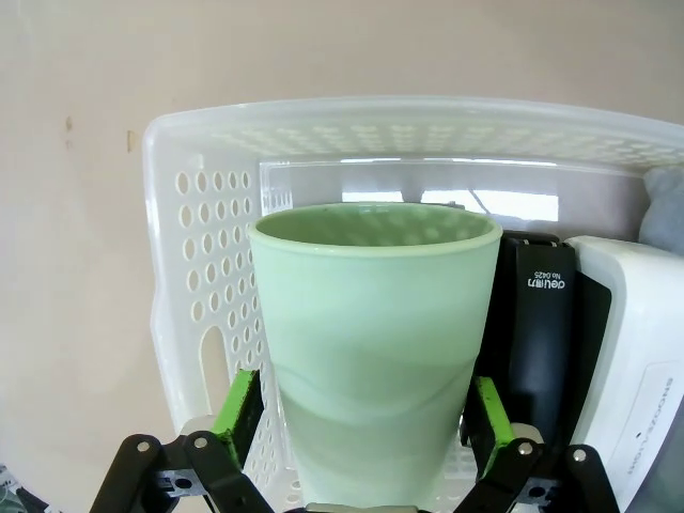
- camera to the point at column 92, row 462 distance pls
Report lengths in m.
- 0.277 m
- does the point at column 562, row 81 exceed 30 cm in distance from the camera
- no
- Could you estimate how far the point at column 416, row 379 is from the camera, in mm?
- 99 mm
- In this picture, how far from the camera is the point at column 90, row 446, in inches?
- 10.6 in
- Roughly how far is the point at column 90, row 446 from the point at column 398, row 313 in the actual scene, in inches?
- 13.3 in
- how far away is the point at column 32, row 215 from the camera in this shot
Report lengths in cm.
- 22.2 cm
